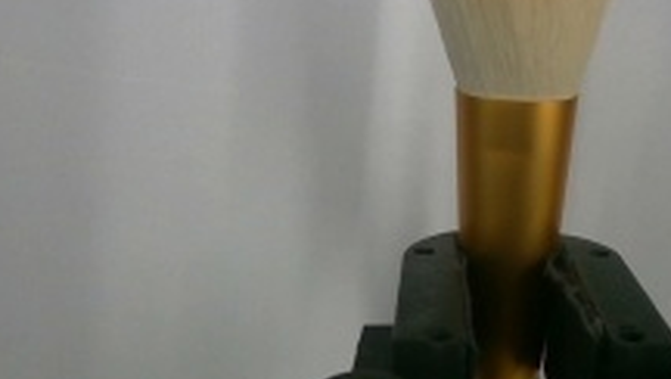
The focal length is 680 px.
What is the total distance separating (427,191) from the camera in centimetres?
13.8

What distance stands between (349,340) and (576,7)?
8.9 centimetres

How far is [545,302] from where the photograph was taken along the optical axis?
0.277ft

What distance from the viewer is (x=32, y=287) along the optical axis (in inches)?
5.42

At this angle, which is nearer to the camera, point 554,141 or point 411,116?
point 554,141

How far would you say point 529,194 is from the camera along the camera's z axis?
0.078 meters

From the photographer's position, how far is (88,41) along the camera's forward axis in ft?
0.442

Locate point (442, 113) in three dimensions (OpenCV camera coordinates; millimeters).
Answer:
(22, -15, 137)

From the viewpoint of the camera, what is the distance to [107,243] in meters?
0.137

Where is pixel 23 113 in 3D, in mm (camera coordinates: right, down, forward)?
(-56, -13, 135)

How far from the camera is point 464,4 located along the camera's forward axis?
0.073 meters

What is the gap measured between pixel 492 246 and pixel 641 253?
75 mm

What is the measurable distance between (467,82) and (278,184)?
0.067m

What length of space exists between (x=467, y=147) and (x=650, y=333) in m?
0.030

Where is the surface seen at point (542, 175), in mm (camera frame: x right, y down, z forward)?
(24, -2, 77)

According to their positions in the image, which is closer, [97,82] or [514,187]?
[514,187]

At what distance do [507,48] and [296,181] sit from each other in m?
0.071

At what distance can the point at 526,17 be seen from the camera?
0.071m

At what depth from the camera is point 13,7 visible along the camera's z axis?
13.4 centimetres
